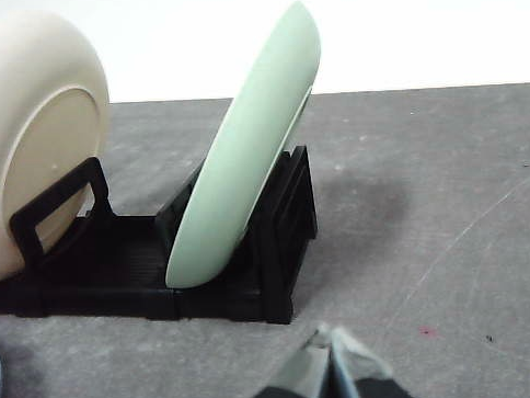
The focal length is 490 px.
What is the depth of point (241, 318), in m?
0.326
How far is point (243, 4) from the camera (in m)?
0.702
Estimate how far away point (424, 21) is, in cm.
67.4
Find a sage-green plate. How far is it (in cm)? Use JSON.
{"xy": [263, 114], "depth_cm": 24.1}
